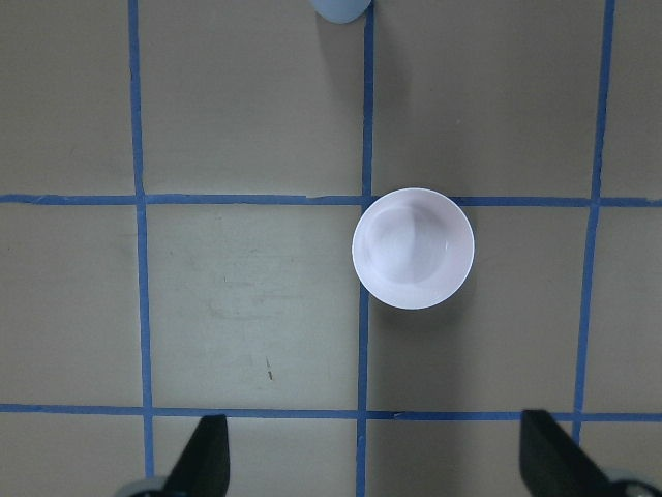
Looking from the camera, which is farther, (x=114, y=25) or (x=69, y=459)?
(x=69, y=459)

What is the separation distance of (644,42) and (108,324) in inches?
24.41

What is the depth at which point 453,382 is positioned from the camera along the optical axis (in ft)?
1.72

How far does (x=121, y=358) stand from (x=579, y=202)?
0.51m

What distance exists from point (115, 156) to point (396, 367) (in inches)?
14.45

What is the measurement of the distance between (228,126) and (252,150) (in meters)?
0.03

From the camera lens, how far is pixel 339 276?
1.671 feet

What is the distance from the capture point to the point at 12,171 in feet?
1.63

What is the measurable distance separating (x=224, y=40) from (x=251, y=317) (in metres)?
0.28

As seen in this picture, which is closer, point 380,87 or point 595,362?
point 380,87

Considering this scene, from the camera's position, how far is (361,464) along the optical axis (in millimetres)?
538

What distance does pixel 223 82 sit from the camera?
485 millimetres

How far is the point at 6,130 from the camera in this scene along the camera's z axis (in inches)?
19.35

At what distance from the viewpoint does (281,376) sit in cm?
52.5

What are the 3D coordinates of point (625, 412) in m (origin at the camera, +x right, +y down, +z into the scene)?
(0.315, 0.183, 0.531)

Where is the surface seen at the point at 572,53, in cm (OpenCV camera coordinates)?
(23.1, -19.2, 47.7)

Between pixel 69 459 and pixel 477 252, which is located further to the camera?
pixel 69 459

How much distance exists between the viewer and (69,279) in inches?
20.12

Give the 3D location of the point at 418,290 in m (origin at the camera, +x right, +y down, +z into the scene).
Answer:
(0.080, 0.044, 0.493)

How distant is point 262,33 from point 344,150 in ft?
0.46

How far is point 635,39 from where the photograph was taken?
0.47m
